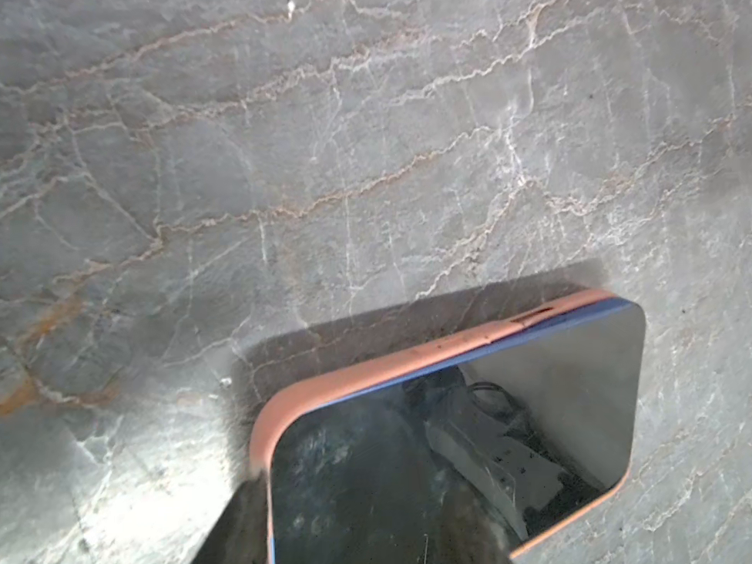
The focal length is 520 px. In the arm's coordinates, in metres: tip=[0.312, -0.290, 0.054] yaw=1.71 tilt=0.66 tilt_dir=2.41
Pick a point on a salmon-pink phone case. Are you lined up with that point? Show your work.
Salmon-pink phone case: at (390, 374)
Going straight down, the gripper lands at: (272, 431)
Error right in the image ≈ 0.032 m
Error up in the image ≈ 0.008 m
Image right, in the arm's axes = (cos(yaw), sin(yaw)) = (cos(1.71), sin(1.71)) = (-0.139, 0.990)
Image up, in the arm's axes = (-sin(yaw), cos(yaw)) = (-0.990, -0.139)
Move = error right × image right + error up × image up = 0.032 × (-0.139, 0.990) + 0.008 × (-0.990, -0.139) = (-0.012, 0.031) m
Goal = tip + move = (0.312, -0.290) + (-0.012, 0.031) = (0.300, -0.259) m
Distance to move = √((-0.012)² + 0.031²) = 0.033 m
Lined up (within 0.02 m)? 0.033 ≥ 0.02, so no
